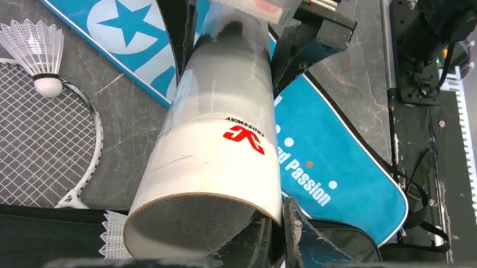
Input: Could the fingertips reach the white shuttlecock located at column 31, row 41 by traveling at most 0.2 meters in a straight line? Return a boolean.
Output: false
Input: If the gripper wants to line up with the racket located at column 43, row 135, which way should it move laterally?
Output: left
